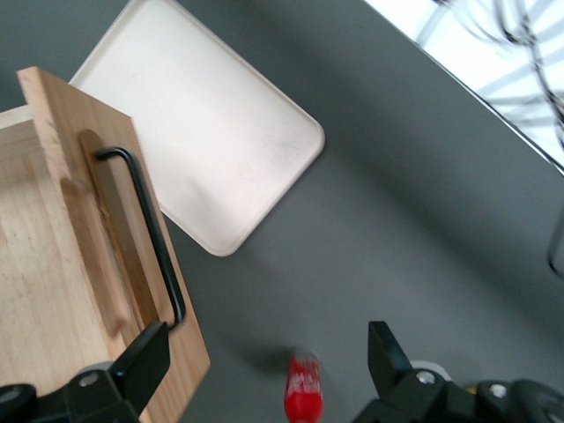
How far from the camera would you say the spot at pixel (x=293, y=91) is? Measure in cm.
53.6 cm
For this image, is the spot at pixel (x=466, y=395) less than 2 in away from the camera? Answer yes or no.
No
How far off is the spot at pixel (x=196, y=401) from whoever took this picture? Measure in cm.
57.5 cm
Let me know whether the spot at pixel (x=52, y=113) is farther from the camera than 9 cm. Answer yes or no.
Yes
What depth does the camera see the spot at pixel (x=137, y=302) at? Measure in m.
0.247 m
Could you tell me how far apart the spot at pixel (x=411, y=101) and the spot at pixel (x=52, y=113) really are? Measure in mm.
477 mm
